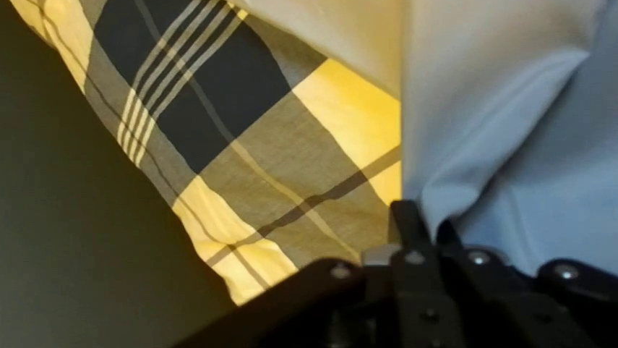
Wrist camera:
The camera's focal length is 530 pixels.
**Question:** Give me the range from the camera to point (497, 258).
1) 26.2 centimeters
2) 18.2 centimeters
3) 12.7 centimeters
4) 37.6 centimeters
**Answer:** 3) 12.7 centimeters

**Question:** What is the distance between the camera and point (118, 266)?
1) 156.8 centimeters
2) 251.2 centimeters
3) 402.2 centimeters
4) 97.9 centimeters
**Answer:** 4) 97.9 centimeters

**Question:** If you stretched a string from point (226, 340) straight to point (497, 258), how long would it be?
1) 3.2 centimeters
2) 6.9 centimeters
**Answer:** 2) 6.9 centimeters

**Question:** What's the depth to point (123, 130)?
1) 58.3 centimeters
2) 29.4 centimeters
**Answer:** 1) 58.3 centimeters

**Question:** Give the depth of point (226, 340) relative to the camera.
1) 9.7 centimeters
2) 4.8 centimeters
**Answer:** 1) 9.7 centimeters

